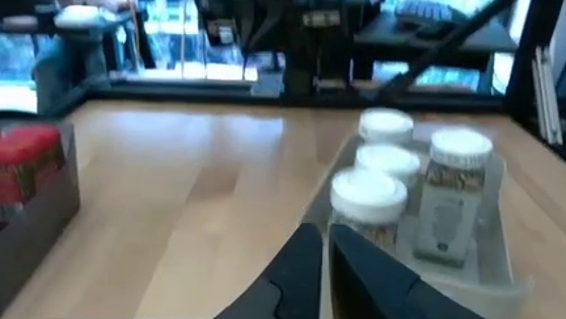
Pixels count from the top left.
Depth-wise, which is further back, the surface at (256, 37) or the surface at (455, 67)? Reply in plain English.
I think the surface at (455, 67).
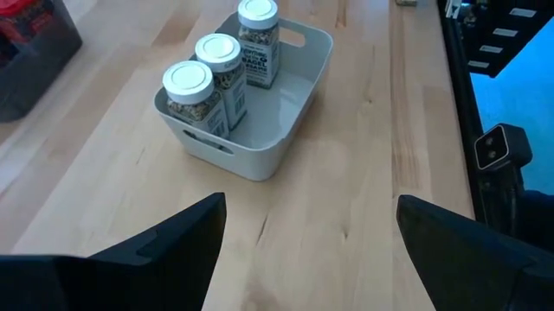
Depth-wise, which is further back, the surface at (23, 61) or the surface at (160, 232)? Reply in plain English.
I think the surface at (23, 61).
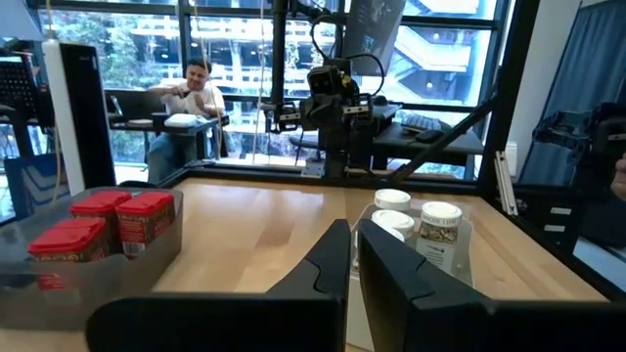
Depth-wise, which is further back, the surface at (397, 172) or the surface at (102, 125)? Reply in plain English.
I think the surface at (102, 125).
